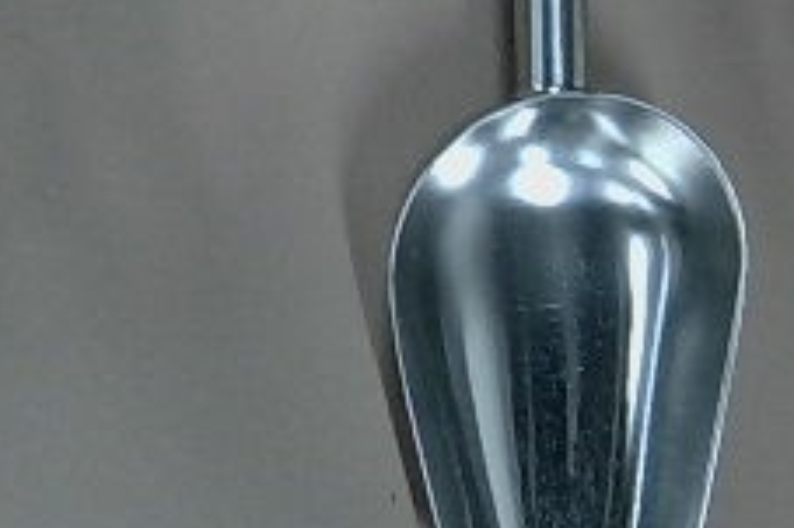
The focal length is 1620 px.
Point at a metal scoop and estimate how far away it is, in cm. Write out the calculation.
Location: (568, 250)
Edge pixels: (424, 171), (722, 171)
Size in the image = 722 - 424 = 298 px
Actual size ≈ 7.9 cm
Distance from the camera = focal length · actual size / size in the image = 1620 · 7.9 / 298 = 42.9 cm
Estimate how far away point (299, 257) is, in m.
0.461
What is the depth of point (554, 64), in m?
0.425
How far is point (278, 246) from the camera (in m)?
0.460
